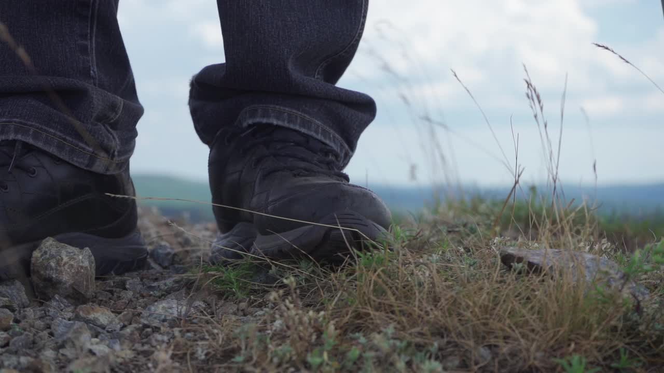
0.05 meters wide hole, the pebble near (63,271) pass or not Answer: No
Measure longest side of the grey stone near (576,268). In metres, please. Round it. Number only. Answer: 0.14
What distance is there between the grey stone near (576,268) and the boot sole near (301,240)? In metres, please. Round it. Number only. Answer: 0.27
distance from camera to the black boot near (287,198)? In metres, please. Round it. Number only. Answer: 0.87
